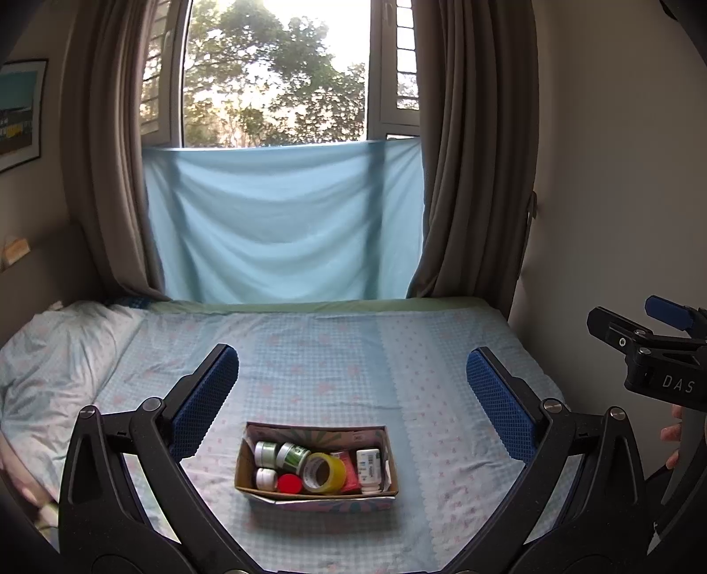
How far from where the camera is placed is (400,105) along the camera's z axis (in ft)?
3.224

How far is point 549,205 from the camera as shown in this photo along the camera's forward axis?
0.850m

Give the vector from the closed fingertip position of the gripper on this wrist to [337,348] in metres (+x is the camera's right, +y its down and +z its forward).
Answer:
(-0.052, 0.221, 0.734)

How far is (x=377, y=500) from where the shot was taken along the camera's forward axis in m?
0.380

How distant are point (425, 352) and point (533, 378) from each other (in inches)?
15.40

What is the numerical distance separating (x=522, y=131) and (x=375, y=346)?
1.001 meters

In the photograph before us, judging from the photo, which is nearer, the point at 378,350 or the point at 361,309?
the point at 378,350

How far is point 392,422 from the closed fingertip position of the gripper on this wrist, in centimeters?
61.8

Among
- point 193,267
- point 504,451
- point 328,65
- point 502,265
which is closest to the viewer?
point 504,451

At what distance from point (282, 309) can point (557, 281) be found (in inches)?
42.87

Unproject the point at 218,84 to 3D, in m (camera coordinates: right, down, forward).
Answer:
(-0.593, -0.810, 0.873)

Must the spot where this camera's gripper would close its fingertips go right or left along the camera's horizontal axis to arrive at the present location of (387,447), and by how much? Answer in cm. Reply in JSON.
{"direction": "right", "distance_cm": 7.0}

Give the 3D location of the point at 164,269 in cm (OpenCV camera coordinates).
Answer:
(-100.7, -0.2, 119.0)

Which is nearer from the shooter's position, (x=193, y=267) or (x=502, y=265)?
(x=502, y=265)

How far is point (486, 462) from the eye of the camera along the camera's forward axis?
1.579ft

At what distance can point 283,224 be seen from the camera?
1.149 meters

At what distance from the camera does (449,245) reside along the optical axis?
1.007m

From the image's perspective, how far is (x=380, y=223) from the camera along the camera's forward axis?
118.9 cm

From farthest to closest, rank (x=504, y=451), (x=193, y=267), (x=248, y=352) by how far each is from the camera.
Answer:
1. (x=193, y=267)
2. (x=248, y=352)
3. (x=504, y=451)

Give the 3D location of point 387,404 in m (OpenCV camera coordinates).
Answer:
(0.091, 0.365, 0.672)

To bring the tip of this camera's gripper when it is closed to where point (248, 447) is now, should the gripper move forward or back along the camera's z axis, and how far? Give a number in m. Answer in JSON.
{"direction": "forward", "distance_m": 0.342}

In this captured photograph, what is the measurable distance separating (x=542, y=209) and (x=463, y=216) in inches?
14.50

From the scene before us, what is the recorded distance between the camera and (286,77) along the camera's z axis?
0.907m

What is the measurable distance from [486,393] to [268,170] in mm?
1137

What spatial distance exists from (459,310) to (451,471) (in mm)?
667

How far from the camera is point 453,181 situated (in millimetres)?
890

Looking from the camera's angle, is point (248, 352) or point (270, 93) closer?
point (248, 352)
